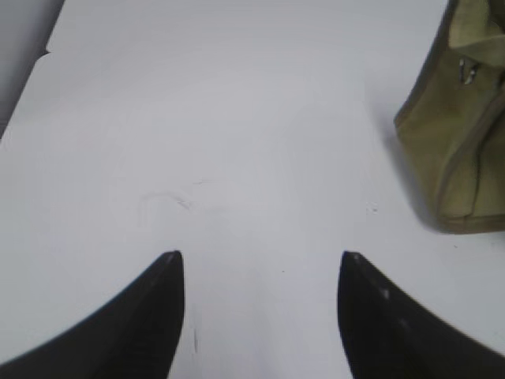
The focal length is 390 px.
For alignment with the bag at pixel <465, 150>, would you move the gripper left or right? Right, that's it.
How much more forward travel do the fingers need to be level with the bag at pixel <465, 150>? Close to 22.8 cm.
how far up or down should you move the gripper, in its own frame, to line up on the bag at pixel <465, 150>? It's 2.9 cm down in the gripper's frame.
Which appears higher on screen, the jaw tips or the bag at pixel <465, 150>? The bag at pixel <465, 150> is higher in the picture.
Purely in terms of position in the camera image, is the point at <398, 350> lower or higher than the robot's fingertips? In the camera image, the point at <398, 350> appears lower than the robot's fingertips.
